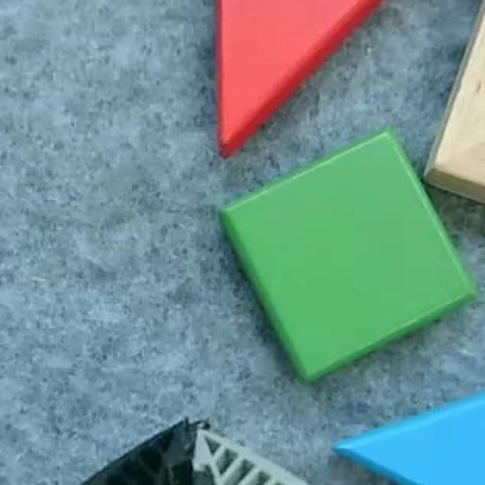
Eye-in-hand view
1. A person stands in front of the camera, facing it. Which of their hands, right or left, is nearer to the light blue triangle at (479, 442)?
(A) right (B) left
B
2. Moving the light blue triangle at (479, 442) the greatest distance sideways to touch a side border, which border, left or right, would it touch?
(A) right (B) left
B
